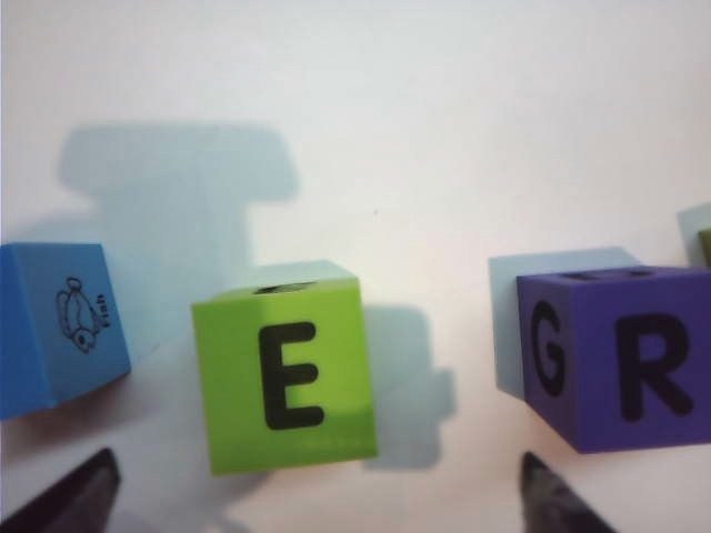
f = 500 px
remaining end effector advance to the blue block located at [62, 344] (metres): 0.060
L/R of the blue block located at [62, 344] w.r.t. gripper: left
